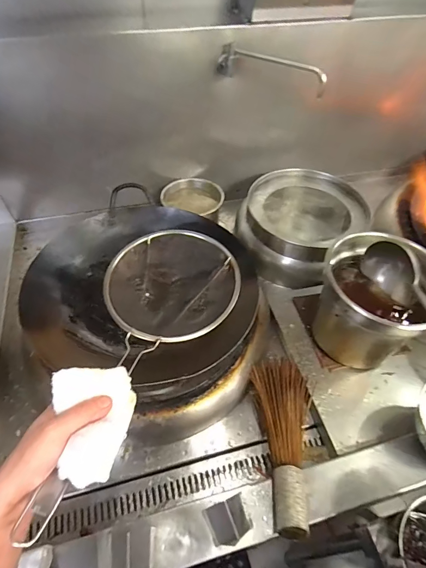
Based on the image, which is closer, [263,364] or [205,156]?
[263,364]

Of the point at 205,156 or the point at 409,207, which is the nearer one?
the point at 409,207

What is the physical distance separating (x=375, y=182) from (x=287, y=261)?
1.654 feet

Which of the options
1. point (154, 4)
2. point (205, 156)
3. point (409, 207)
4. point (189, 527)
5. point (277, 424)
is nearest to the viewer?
point (189, 527)

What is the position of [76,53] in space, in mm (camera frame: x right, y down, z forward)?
(-275, -463, 692)

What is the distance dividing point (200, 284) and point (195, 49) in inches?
22.50

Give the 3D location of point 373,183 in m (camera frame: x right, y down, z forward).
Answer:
(0.545, -0.341, 1.167)

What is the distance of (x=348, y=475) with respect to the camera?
0.603 metres

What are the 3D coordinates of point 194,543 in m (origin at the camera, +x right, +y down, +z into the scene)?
(-0.028, 0.400, 0.531)

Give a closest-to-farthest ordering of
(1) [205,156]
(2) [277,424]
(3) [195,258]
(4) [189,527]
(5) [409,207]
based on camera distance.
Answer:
(4) [189,527] < (2) [277,424] < (3) [195,258] < (5) [409,207] < (1) [205,156]

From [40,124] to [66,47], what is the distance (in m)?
0.185

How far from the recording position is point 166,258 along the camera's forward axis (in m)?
0.682

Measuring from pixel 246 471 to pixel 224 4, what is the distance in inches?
43.61

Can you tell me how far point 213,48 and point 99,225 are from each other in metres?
0.500

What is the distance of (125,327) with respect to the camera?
558 millimetres

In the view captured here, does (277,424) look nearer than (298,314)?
Yes

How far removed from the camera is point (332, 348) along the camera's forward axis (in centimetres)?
73.0

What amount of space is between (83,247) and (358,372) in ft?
2.143

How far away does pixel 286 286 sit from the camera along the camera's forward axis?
953 mm

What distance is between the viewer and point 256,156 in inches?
40.73

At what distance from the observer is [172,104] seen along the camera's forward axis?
87.9 cm

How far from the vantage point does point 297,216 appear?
3.195 ft

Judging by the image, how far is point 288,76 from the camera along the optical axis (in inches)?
34.51
